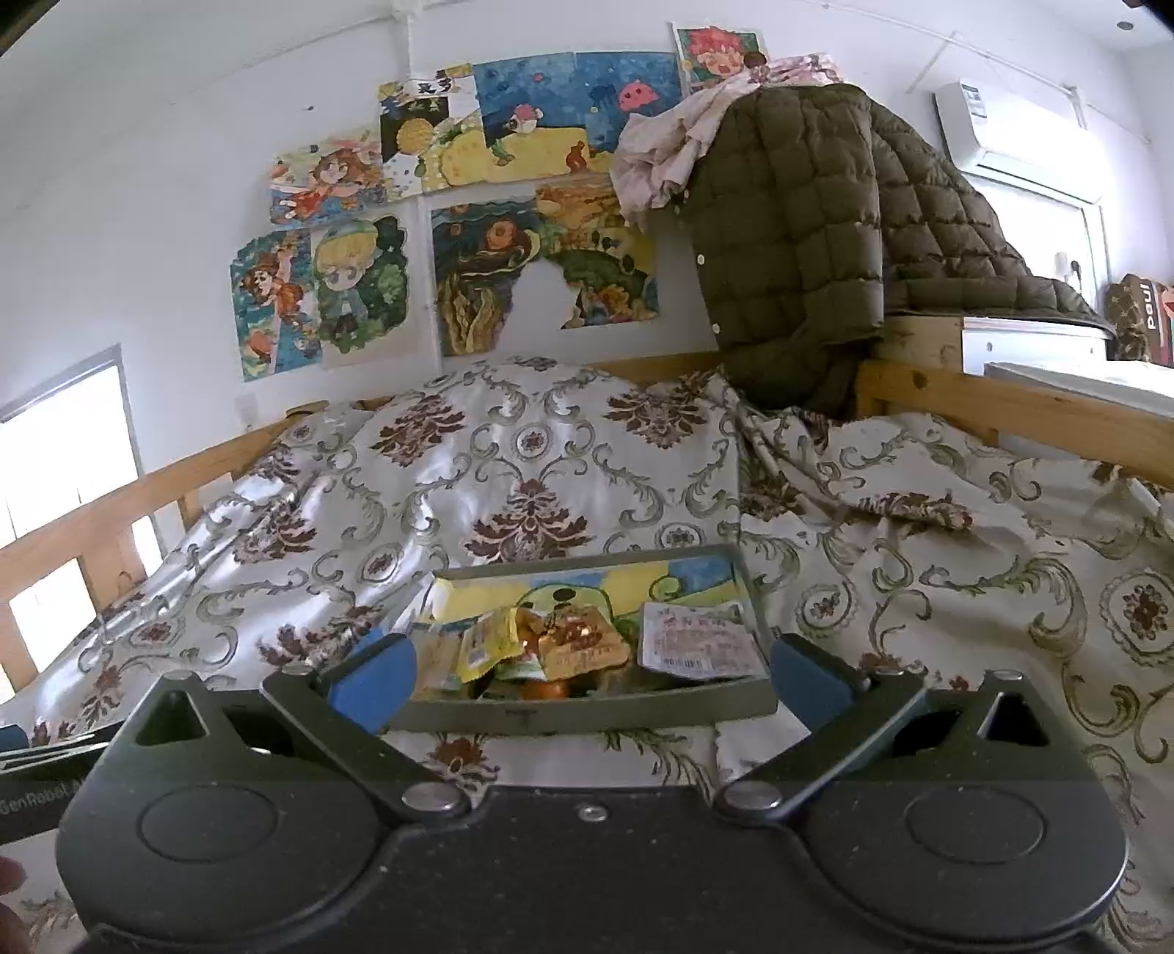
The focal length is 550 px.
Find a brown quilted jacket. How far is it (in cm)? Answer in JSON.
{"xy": [825, 216], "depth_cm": 69.9}
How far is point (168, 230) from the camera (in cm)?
103.9
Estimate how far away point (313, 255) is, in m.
1.124
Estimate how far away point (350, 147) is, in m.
1.047
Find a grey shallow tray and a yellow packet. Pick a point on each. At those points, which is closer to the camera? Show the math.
Grey shallow tray: at (706, 704), depth ≈ 35.4 cm
Yellow packet: at (491, 641), depth ≈ 40.5 cm
Compare the depths: 35.4 < 40.5
Closer: grey shallow tray
